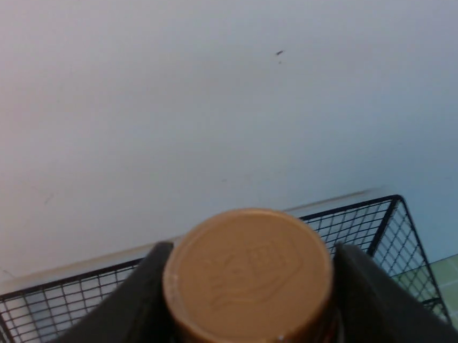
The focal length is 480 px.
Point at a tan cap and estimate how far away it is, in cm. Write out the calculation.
Position in the image: (247, 272)
Opposite edges: (163, 275), (332, 275)
Apparent size = 332 - 163 = 169 px
Real size ≈ 3.3 cm
Distance = focal length · real size / apparent size = 480 · 3.3 / 169 = 9.4 cm
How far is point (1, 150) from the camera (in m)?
0.275
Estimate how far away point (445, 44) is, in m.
0.374
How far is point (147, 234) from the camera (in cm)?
38.4
